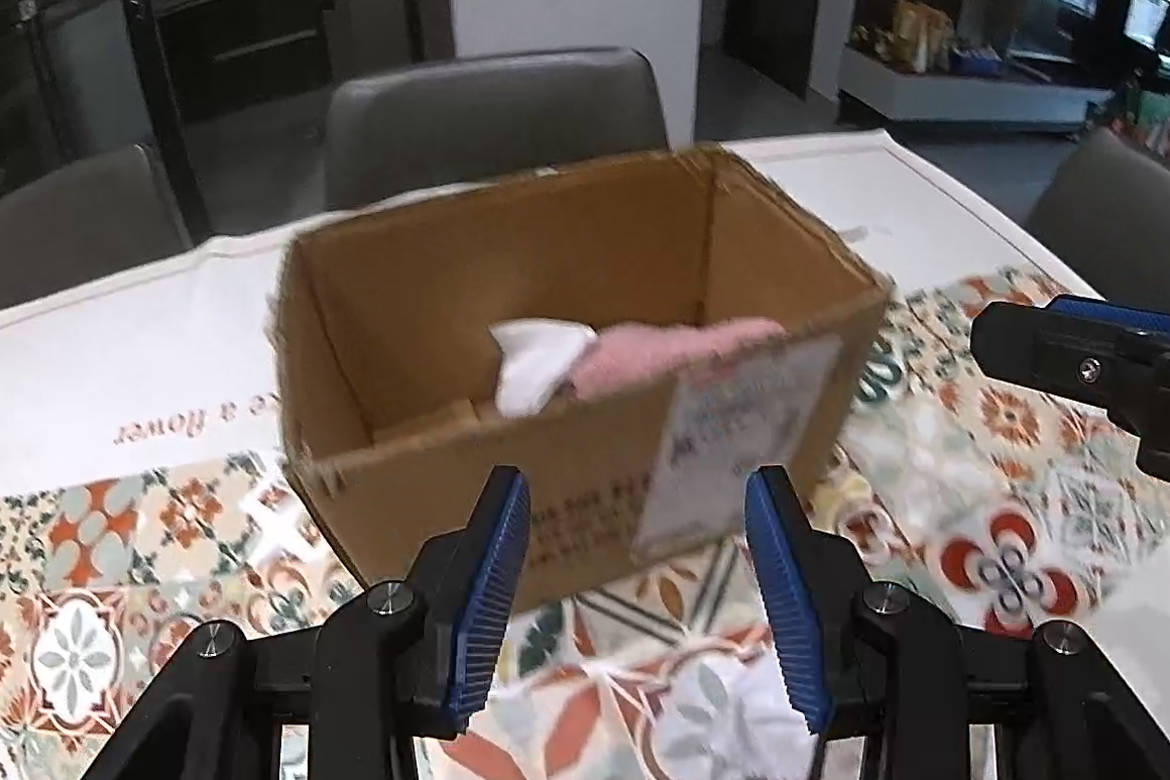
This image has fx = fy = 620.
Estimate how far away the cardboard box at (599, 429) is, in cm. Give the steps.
True size ≈ 20.0 cm
Opposite edges: (538, 174), (634, 570)
Size in the image = √((634 - 538)² + (570 - 174)²) = 407 px
Distance = focal length × true size / size in the image = 620 × 20.0 / 407 = 30.5 cm
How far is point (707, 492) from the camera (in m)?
0.267
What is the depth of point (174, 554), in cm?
28.0
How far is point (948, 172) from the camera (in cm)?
225.9
